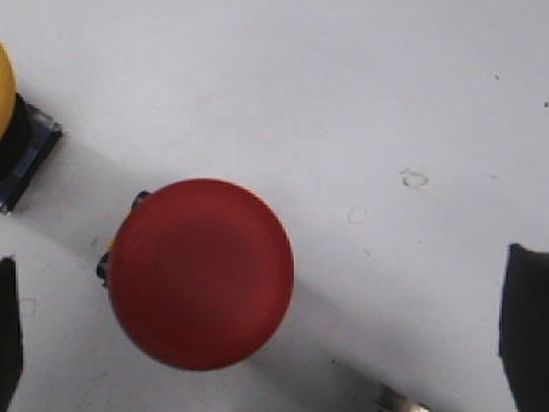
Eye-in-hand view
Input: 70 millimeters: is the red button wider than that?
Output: no
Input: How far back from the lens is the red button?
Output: 144 millimeters
